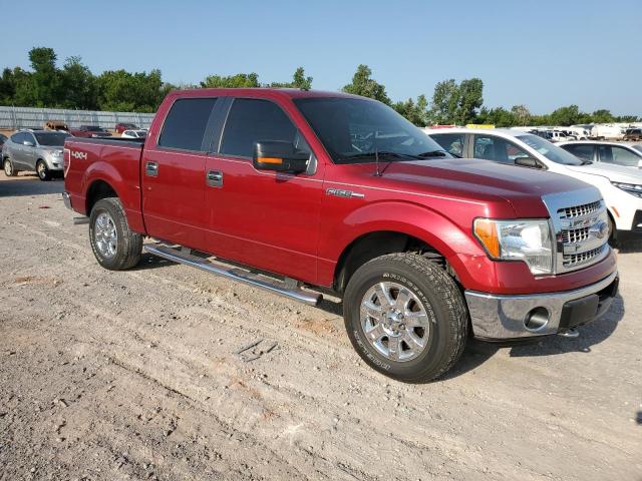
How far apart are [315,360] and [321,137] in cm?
169

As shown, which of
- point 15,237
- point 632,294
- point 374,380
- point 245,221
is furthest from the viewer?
point 15,237

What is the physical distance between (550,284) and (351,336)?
1.39m

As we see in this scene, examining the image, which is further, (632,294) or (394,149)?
(632,294)

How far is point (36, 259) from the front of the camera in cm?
667

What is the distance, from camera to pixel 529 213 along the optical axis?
326cm

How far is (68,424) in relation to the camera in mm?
3064

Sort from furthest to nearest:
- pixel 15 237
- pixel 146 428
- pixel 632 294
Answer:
pixel 15 237 > pixel 632 294 > pixel 146 428

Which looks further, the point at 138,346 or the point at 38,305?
the point at 38,305

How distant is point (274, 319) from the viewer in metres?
4.82

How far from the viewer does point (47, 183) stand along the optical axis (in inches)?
624

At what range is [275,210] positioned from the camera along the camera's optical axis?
4.29 metres

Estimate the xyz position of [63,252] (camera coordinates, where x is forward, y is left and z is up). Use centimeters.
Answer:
(708, 340, -15)

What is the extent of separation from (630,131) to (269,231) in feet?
203

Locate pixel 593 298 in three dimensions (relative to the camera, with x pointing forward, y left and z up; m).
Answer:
(3.50, -1.78, -0.38)

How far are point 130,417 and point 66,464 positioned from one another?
49 cm

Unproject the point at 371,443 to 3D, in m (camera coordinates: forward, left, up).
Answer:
(2.98, -0.28, -1.13)

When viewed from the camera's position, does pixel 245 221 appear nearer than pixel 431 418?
No

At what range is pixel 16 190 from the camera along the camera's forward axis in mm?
13930

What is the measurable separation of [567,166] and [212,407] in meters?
6.93

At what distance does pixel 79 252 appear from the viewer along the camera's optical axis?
7129mm

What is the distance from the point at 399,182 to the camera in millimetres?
3629

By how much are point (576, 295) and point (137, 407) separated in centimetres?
281
